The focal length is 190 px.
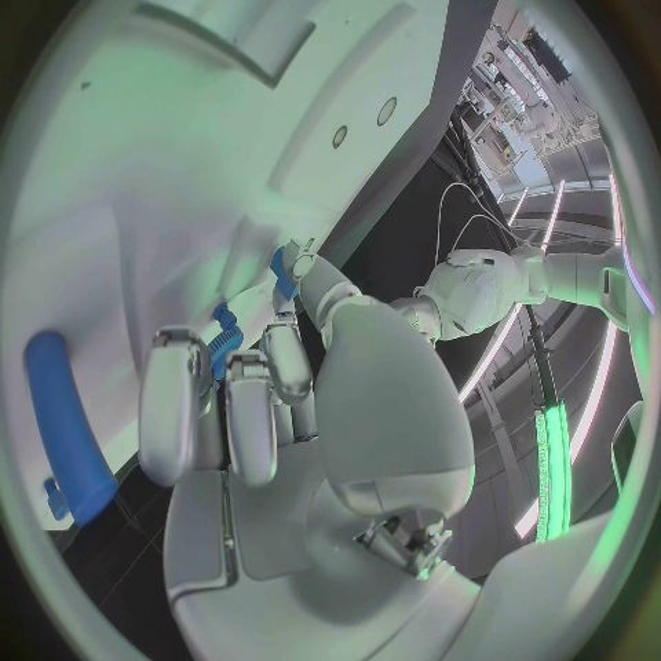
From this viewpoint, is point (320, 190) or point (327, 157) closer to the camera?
point (327, 157)

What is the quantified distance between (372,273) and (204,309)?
2.049 feet

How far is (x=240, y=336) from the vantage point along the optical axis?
7.20 inches

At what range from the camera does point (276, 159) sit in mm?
76

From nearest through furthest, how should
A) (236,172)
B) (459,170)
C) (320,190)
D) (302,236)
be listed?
1. (236,172)
2. (320,190)
3. (302,236)
4. (459,170)

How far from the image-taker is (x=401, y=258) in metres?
0.61

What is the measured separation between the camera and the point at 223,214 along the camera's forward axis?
0.246ft

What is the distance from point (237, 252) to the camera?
9.9cm

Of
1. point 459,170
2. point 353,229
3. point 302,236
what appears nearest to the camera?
point 302,236

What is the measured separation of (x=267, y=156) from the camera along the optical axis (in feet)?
0.23

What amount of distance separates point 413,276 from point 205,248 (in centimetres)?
68.2

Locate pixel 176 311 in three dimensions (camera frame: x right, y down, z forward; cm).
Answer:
(-8.5, -0.9, 8.7)

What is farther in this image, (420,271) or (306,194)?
(420,271)

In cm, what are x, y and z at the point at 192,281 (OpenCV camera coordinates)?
(-7.3, -2.1, 8.5)

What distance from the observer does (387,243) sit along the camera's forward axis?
600 millimetres

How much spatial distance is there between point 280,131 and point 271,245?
0.07 meters

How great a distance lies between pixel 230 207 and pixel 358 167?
124mm

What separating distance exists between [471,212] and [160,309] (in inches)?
31.24

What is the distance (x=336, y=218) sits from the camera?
20.9 cm

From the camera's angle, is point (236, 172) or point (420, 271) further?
point (420, 271)

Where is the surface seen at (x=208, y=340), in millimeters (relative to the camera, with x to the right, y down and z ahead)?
(-105, 8, 148)

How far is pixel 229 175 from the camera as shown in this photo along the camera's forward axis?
0.06 metres

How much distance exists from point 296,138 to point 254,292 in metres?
0.12
